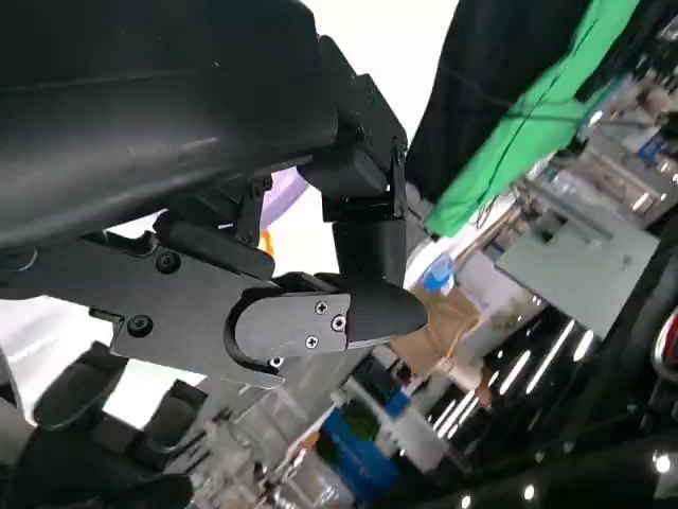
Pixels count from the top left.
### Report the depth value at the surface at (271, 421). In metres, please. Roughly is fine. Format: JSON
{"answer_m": 4.16}

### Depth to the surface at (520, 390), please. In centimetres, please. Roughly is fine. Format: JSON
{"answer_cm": 502}

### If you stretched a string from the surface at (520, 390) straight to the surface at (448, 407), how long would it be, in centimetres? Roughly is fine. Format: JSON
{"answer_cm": 101}

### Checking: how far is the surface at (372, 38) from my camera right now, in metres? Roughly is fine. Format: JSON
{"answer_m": 0.40}

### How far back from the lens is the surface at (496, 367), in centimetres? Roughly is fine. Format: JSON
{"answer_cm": 563}

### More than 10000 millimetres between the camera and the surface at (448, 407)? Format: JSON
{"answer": false}

